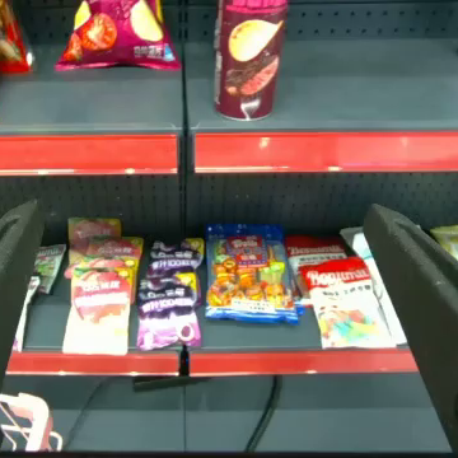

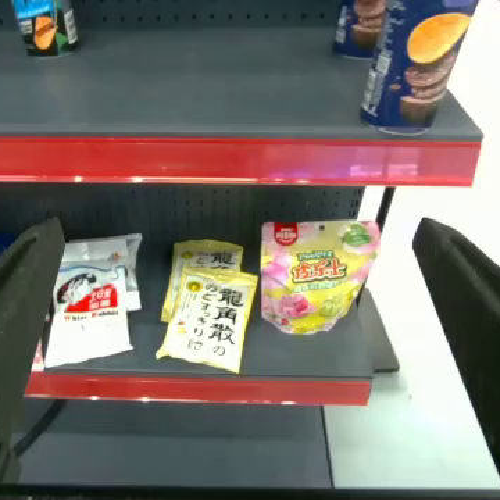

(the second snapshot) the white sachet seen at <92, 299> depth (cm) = 75.2
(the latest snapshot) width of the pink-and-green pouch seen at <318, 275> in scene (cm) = 16.4
